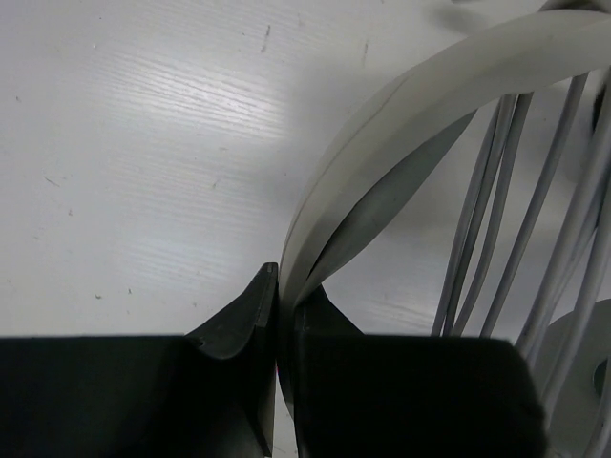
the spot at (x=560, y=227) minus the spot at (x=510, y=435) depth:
9.9 inches.
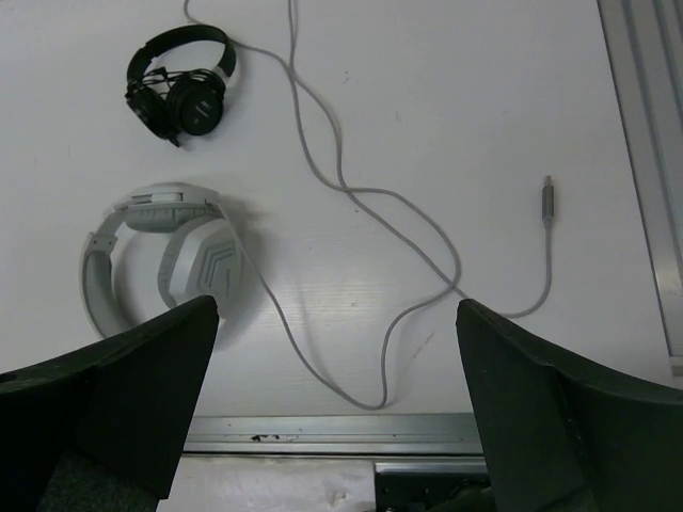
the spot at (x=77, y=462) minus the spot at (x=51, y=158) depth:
-21.5 inches.
